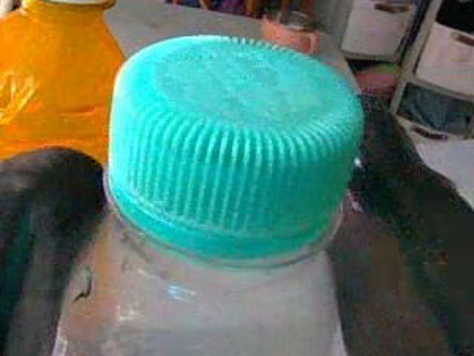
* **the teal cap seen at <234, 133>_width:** 3 cm
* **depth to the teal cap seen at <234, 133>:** 7 cm
